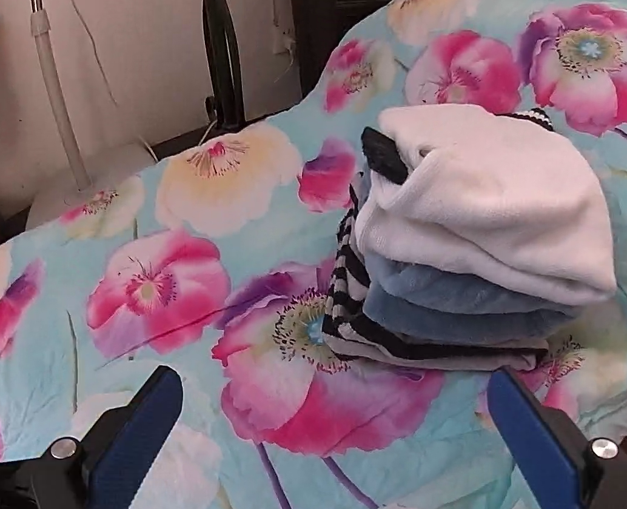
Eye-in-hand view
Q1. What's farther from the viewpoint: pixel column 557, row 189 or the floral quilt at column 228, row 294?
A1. the floral quilt at column 228, row 294

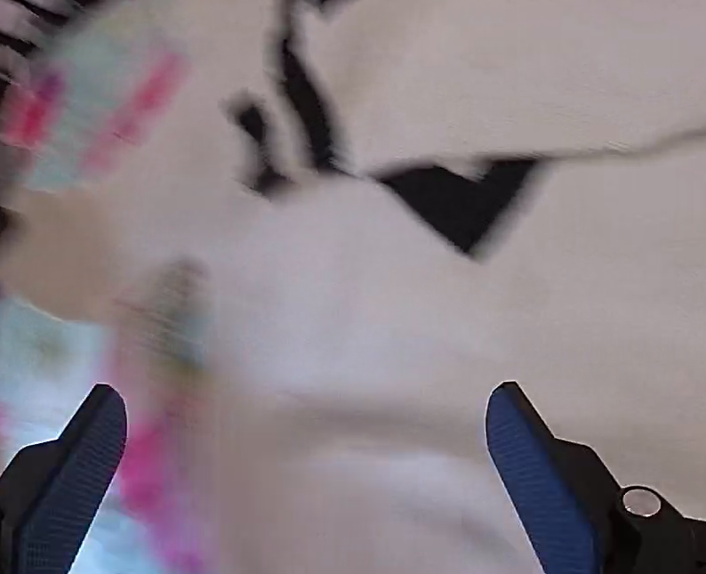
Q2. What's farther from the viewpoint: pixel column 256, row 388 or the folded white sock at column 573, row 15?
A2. pixel column 256, row 388

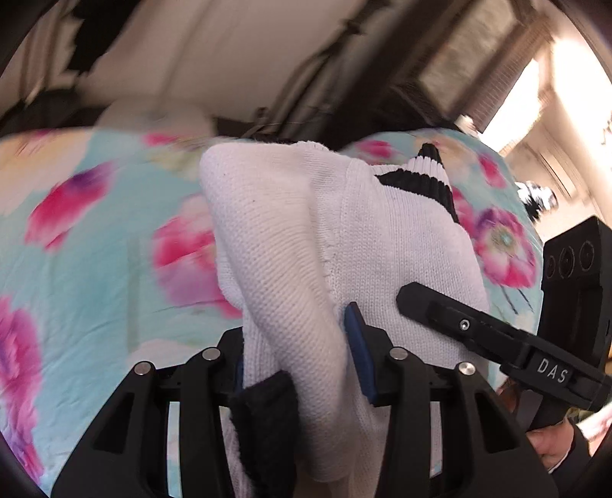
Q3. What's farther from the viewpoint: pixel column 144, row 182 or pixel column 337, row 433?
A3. pixel column 144, row 182

